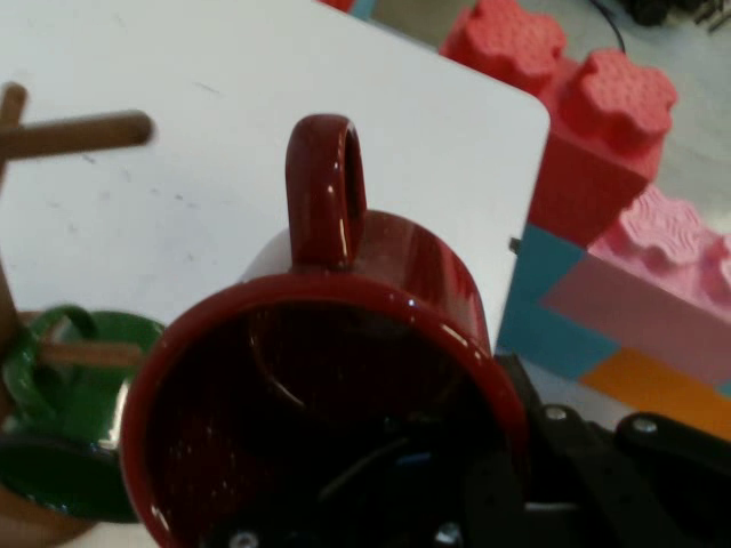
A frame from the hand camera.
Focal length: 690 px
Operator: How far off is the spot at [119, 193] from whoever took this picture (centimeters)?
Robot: 51.5 cm
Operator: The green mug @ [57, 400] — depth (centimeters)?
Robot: 29.7 cm
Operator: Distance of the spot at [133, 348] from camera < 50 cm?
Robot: yes
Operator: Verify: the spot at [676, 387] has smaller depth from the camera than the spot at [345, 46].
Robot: no
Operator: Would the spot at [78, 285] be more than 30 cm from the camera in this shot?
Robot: yes
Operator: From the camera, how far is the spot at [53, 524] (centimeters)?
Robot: 38.6 cm
